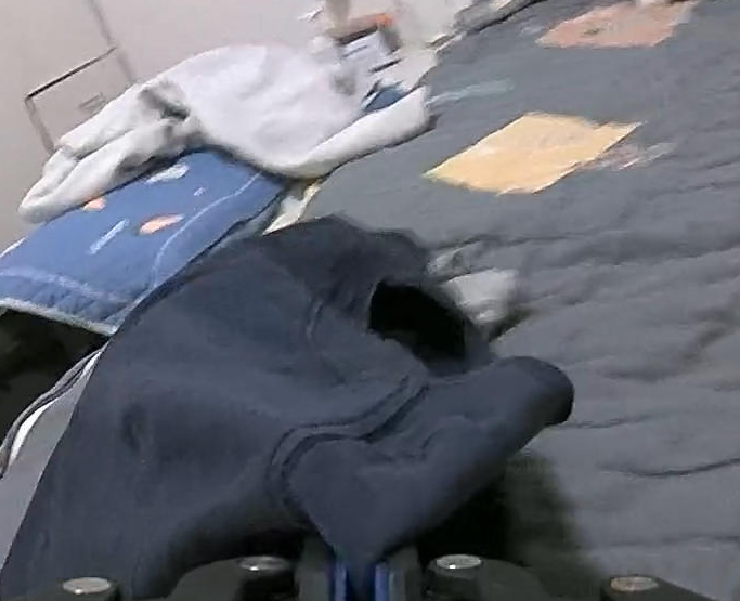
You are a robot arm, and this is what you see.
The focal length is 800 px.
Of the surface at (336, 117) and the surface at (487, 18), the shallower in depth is the surface at (336, 117).
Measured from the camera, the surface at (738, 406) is thirty-nine centimetres away.
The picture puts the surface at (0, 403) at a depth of ninety-nine centimetres.
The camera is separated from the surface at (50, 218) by one hundred five centimetres.
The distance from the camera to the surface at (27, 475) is fifty-eight centimetres.
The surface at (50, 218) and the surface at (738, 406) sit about ninety-four centimetres from each other.
